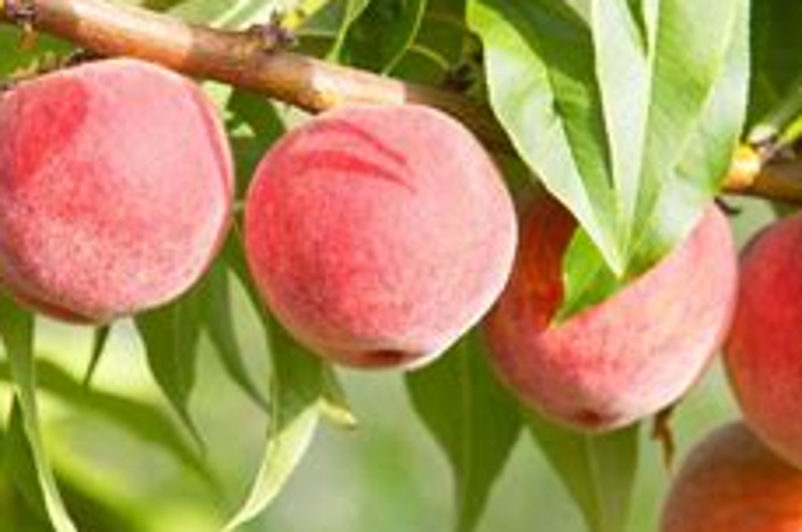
What gripper opening do I need for the peach at (379, 232)? I need it in mm. Just the number. 66
i need the depth for the peach at (379, 232)
I need it in mm. Just the number. 1151
